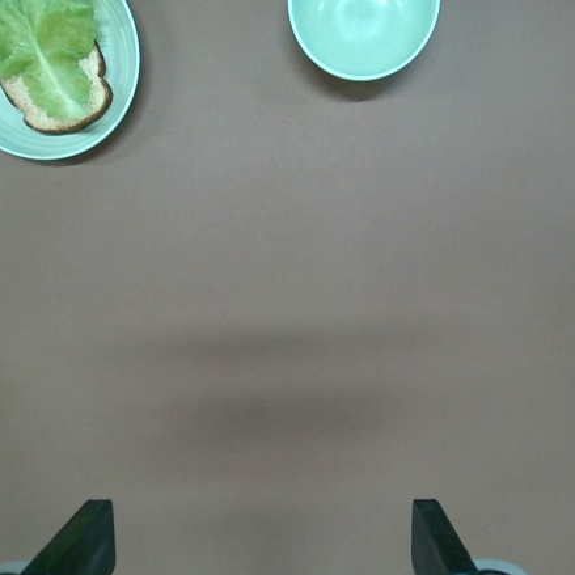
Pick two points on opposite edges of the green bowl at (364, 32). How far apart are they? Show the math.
Actual size ≈ 12.0 cm
Edges: (296, 40), (428, 40)
Size in the image = 428 − 296 = 132 px
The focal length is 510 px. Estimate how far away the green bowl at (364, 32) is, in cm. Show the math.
Distance from the camera = focal length × actual size / size in the image = 510 × 12.0 / 132 = 46.4 cm
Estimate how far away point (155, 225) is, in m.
0.539
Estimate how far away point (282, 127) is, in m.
0.518
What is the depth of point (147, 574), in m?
0.629
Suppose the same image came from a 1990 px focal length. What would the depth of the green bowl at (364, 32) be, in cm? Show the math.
Distance from the camera = focal length × actual size / size in the image = 1990 × 12.0 / 132 = 180.9 cm
